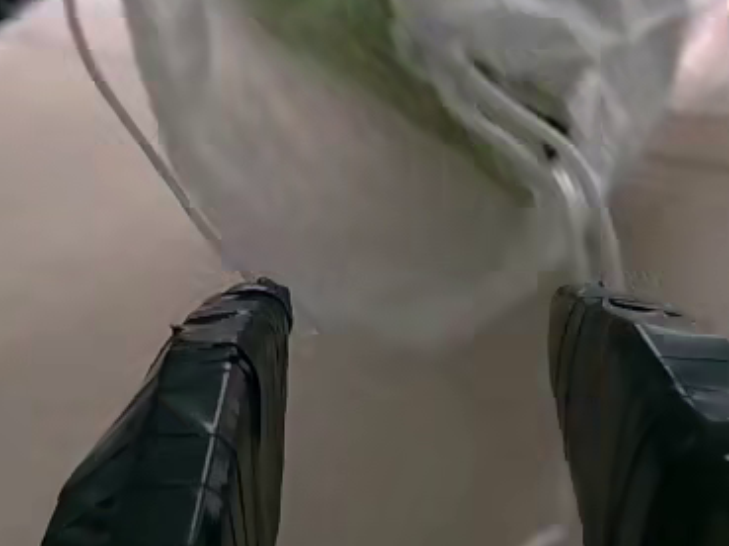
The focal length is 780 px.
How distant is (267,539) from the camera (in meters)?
0.078

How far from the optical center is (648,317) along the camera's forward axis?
0.259 feet

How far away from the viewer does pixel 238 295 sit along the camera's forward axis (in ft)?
0.295

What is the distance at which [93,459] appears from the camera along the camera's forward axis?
0.206ft
